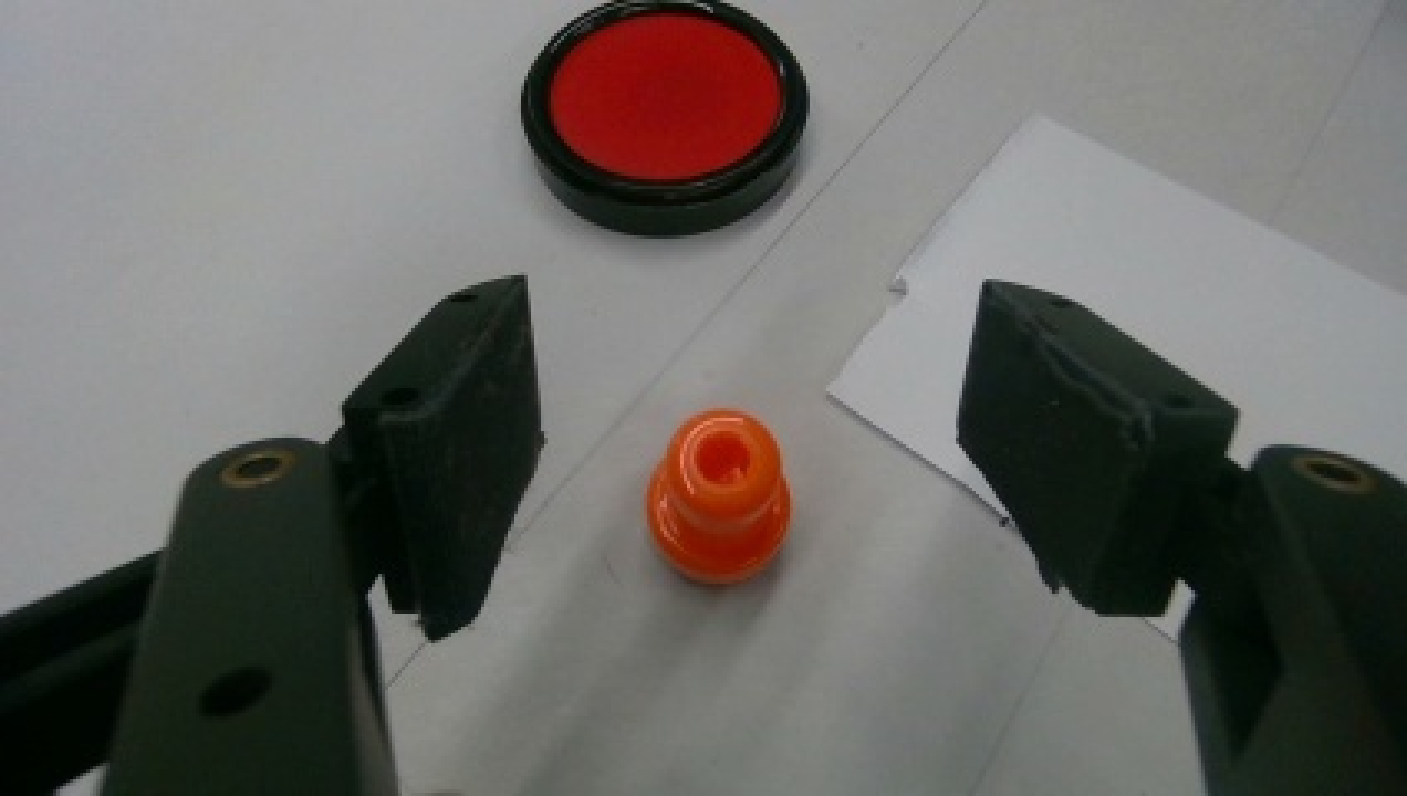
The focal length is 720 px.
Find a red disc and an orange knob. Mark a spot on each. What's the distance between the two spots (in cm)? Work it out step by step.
Red disc: pixel (665, 87), depth: about 17.2 cm
Orange knob: pixel (721, 495), depth: about 10.7 cm
Gap in the image plane: about 9.0 cm
Depth gap = 17.2 - 10.7 = 6.5 cm
Total distance = sqrt(gap in the image plane^2 + depth gap^2) = sqrt(9.0^2 + 6.5^2) = 11.1 cm
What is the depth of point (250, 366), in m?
0.153
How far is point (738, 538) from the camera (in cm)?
12.1
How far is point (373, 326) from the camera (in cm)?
15.7
